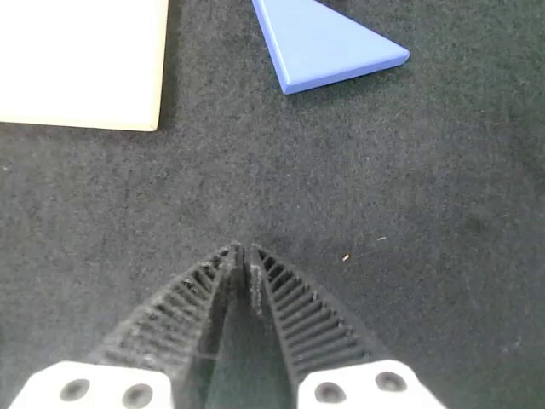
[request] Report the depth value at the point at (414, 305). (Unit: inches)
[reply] 6
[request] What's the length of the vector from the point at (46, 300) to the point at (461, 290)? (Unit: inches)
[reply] 6
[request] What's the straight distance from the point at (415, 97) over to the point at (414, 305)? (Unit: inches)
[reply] 3
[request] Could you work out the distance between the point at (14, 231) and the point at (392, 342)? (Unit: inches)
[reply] 6
